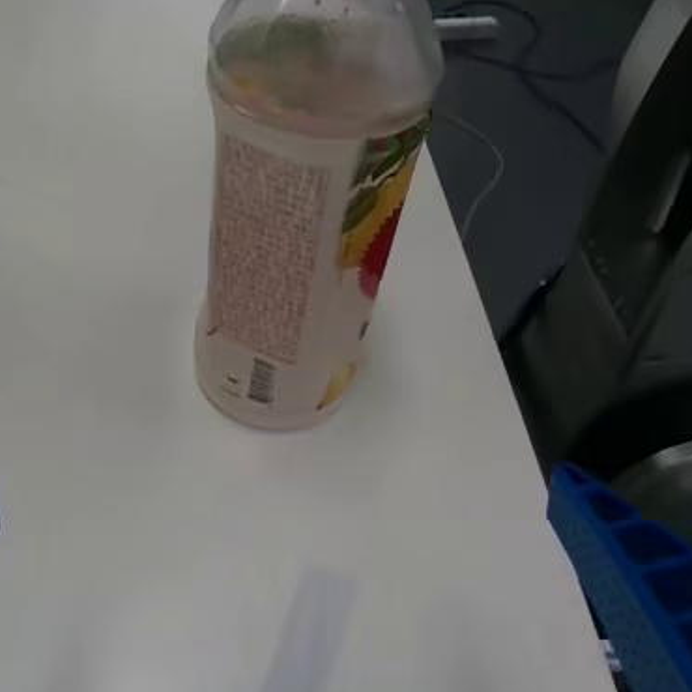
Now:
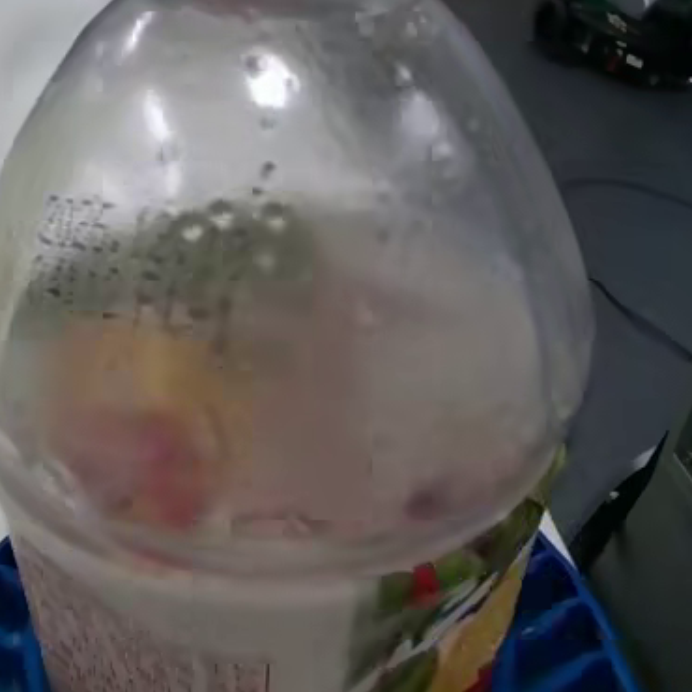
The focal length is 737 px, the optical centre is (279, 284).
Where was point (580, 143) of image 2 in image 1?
[611, 19]
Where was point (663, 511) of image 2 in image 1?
[568, 289]
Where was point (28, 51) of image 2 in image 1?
out of view
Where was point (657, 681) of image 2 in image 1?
[550, 407]
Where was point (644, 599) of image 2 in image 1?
[549, 353]
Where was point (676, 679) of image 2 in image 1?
[561, 402]
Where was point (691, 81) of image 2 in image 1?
out of view
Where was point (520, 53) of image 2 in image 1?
out of view
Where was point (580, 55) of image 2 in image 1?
out of view
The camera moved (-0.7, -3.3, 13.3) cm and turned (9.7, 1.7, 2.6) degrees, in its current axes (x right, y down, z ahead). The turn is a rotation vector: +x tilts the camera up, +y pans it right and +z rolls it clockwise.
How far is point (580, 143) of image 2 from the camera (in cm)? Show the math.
Match in image 1: (611, 19)
Lens distortion: small
Corrected for the turn = (611, 19) rotated by (-9.7, -1.7, -2.6) degrees = (562, 142)
Disparity in x = 562 - 580 = -18 px
Pixels from centre = 562 - 279 = 283 px
Depth = (focal length * move right - pixels from centre * move ahead) / disparity = (737 * (-0.7) - 283 * 13.3) / (-18) = (-515.9 - 3763.9) / (-18) = -4279.8 / (-18) = 237.8 cm
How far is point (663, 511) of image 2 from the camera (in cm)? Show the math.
Match in image 1: (568, 289)
Lens distortion: small
Corrected for the turn = (568, 289) rotated by (-9.7, -1.7, -2.6) degrees = (550, 402)
Disparity in x = 550 - 663 = -113 px
Pixels from centre = 550 - 279 = 271 px
Depth = (focal length * move right - pixels from centre * move ahead) / disparity = (737 * (-0.7) - 271 * 13.3) / (-113) = (-515.9 - 3604.3) / (-113) = -4120.2 / (-113) = 36.5 cm
